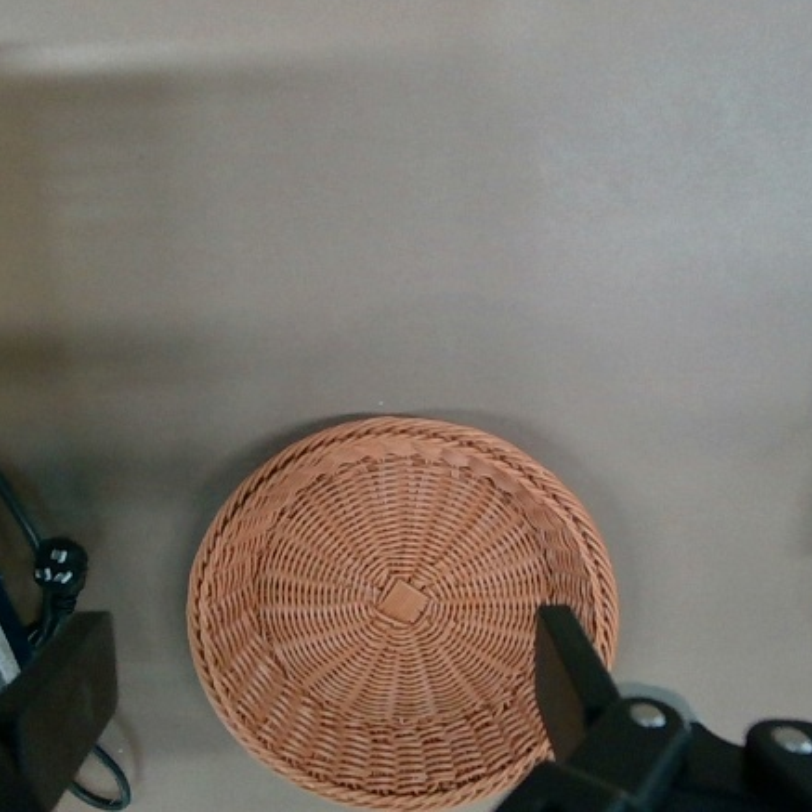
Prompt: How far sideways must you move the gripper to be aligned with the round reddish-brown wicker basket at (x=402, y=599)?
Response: Right: 0.001 meters.

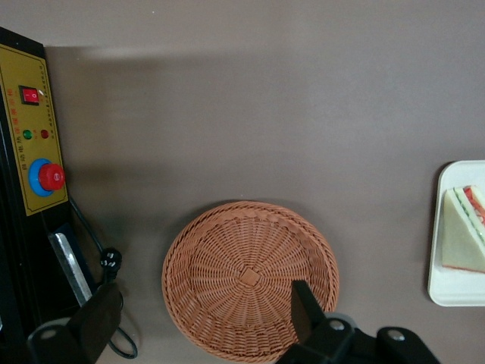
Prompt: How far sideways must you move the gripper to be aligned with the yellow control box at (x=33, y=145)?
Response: Left: 0.295 meters.

